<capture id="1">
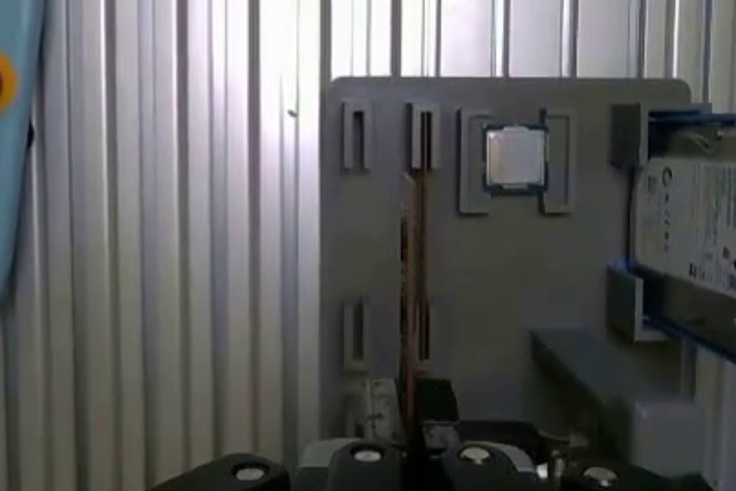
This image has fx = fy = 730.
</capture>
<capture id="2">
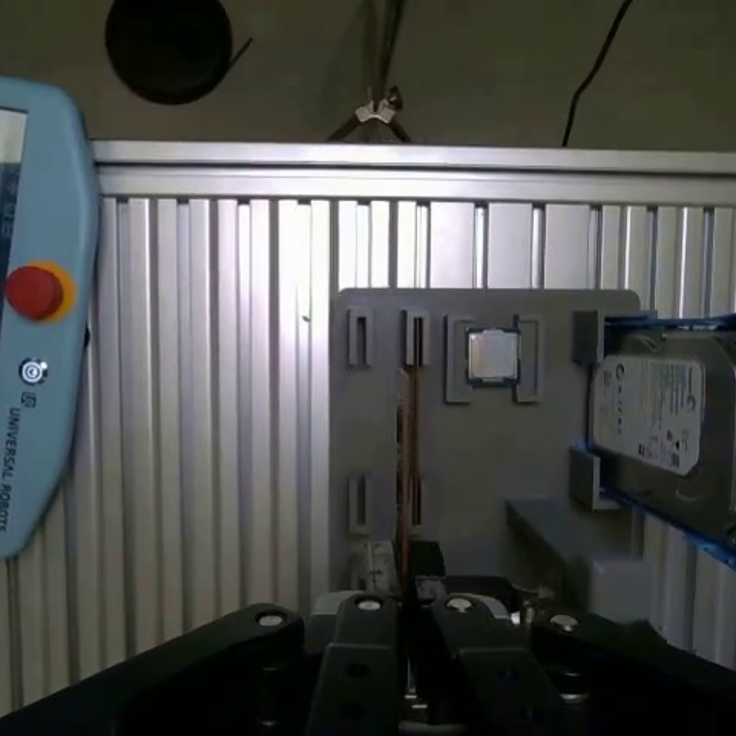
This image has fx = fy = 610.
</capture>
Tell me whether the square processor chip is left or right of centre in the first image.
Right

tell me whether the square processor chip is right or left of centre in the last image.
Right

